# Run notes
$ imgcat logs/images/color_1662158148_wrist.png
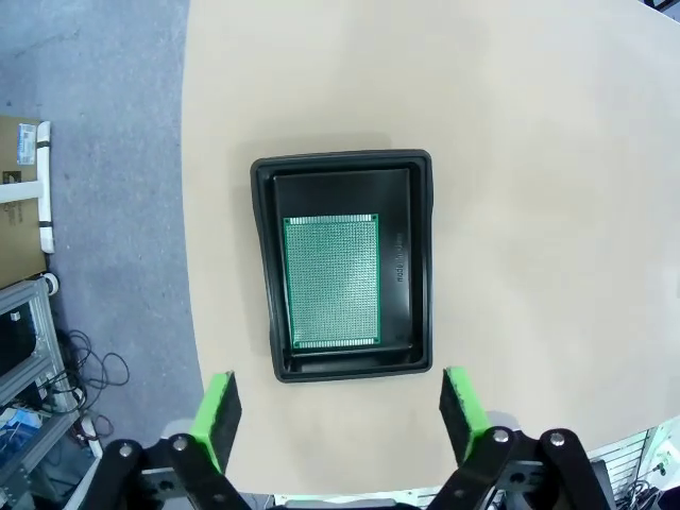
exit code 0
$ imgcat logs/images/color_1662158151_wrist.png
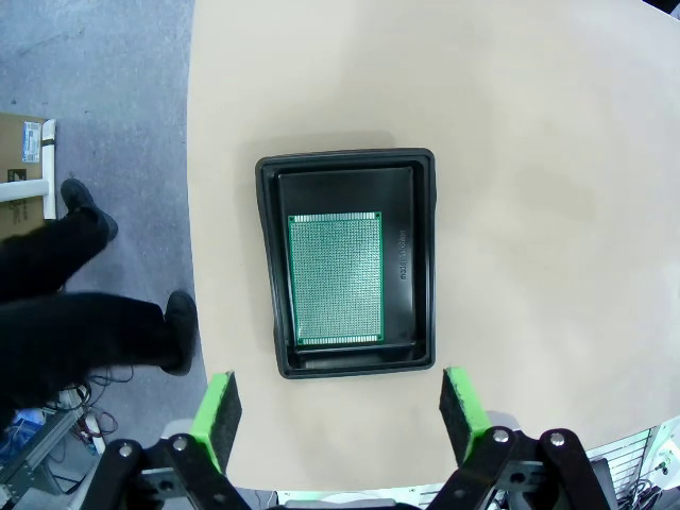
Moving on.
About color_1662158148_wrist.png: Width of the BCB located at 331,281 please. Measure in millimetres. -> roughly 82 mm
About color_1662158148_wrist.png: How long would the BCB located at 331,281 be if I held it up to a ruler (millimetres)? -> roughly 118 mm
